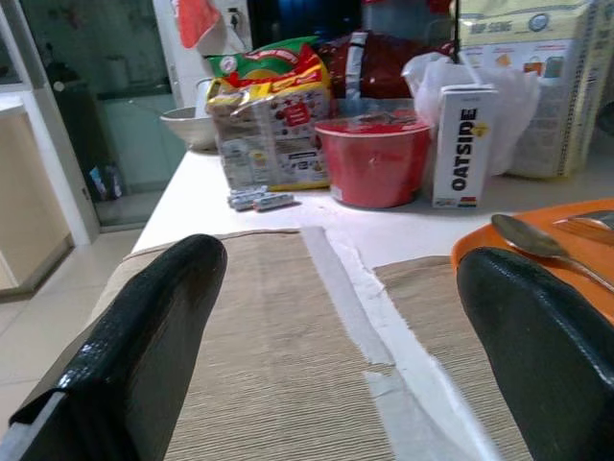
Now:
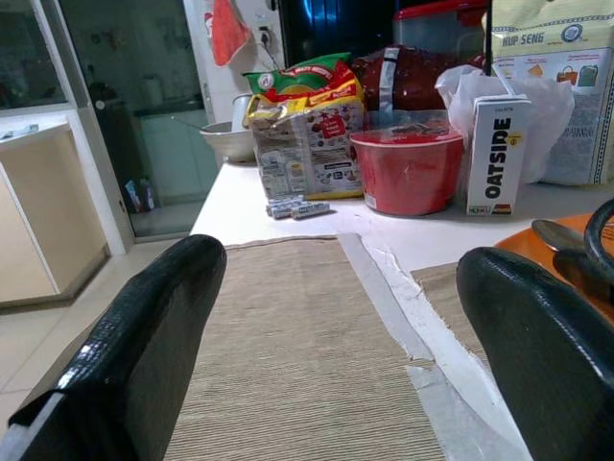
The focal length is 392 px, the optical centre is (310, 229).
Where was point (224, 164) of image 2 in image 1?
[188, 152]
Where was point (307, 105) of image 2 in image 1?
[270, 90]
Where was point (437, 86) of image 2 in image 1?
[404, 74]
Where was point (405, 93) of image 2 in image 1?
[372, 80]
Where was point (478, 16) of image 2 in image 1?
[446, 2]
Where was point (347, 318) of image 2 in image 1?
[306, 319]
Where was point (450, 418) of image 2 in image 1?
[407, 429]
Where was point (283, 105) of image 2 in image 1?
[245, 90]
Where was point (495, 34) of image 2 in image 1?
[463, 21]
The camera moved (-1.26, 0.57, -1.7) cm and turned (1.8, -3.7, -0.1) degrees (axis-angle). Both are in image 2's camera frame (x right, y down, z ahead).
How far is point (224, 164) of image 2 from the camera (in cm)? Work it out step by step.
Match in image 1: (188, 152)
Lens distortion: small
Corrected for the turn = (188, 152) rotated by (-1.8, 3.7, 0.1) degrees = (216, 166)
Parallax in x = 216 - 224 = -8 px, too small to triangulate
Depth ~ 74.2 cm
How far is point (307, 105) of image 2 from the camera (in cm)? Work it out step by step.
Match in image 1: (270, 90)
Lens distortion: small
Corrected for the turn = (270, 90) rotated by (-1.8, 3.7, 0.1) degrees = (296, 104)
Parallax in x = 296 - 307 = -11 px
Pixels from centre = 296 - 310 = -14 px
Depth = (focal length * move right - pixels from centre * move ahead) / parallax = (392 * (-1.26) - (-14) * (-1.7)) / (-11) = (-493.92 - 23.8) / (-11) = -517.72 / (-11) = 47.1 cm
